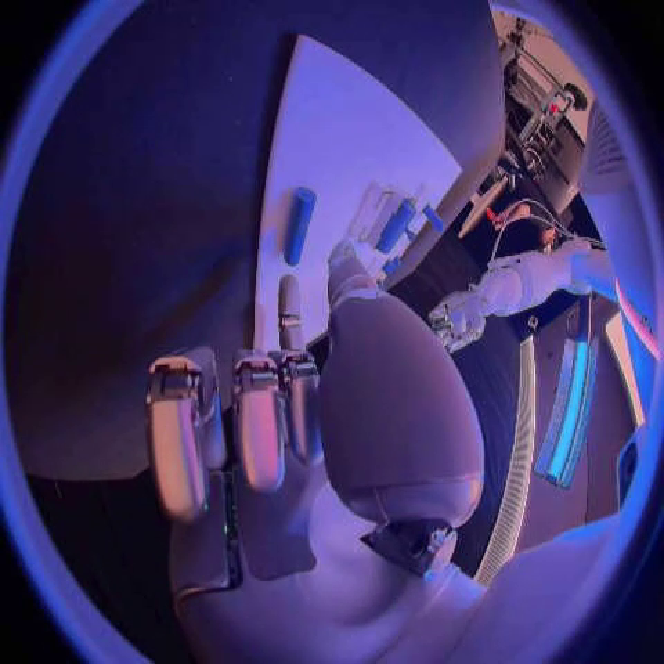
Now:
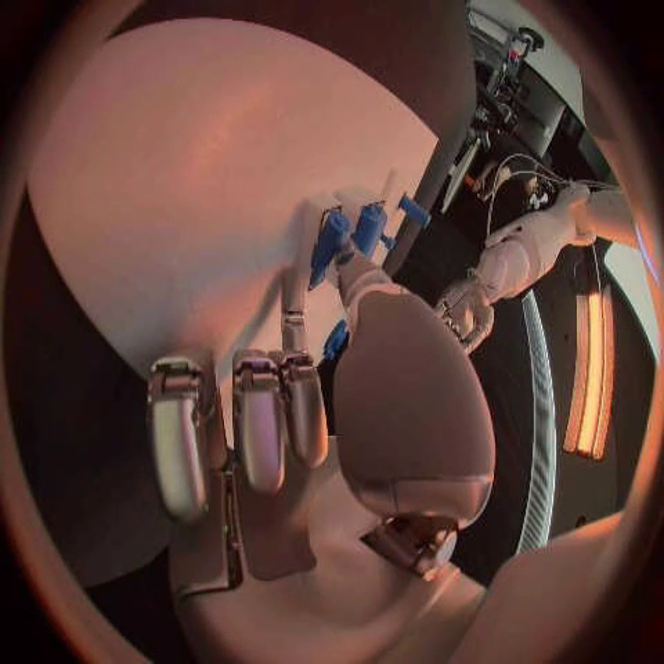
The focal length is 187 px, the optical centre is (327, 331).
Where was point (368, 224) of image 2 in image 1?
[402, 214]
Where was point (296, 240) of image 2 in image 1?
[360, 204]
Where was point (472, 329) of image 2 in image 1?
[464, 331]
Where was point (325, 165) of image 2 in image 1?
[388, 166]
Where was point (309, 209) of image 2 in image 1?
[373, 188]
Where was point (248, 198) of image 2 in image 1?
[351, 168]
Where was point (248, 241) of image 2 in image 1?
[341, 191]
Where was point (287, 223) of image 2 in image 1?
[360, 191]
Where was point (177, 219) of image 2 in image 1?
[323, 160]
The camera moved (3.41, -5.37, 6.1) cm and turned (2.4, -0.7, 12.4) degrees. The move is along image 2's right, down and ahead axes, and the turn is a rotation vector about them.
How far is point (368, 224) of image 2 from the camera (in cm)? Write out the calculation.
Match in image 1: (402, 214)
Lens distortion: too large to triangulate
Depth by eye ≈ 12.4 cm
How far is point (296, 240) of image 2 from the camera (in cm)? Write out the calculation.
Match in image 1: (360, 204)
Lens distortion: too large to triangulate
Depth by eye ≈ 11.6 cm
